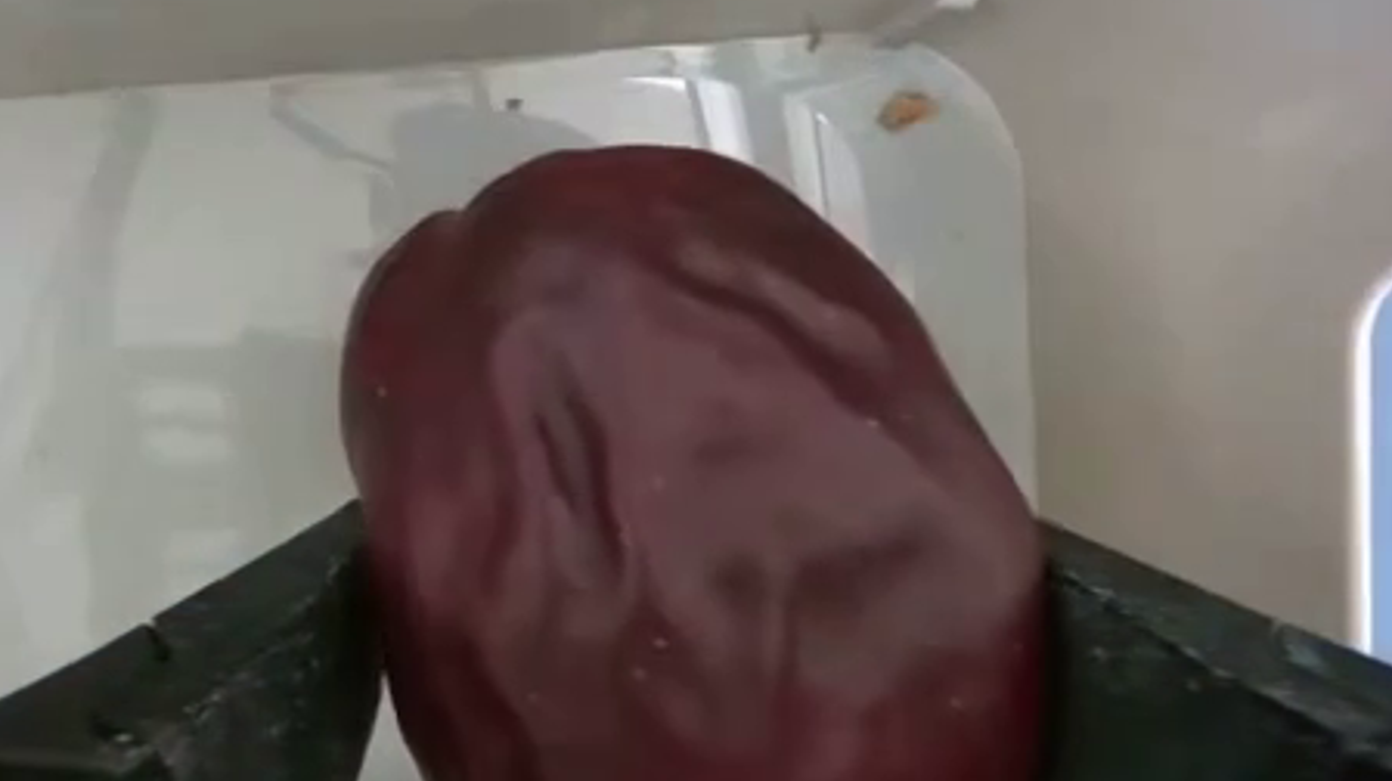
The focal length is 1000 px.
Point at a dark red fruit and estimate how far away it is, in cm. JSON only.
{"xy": [708, 559], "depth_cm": 8.0}
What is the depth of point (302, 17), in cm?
10.5
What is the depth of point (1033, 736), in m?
0.086
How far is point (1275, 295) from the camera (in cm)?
14.0
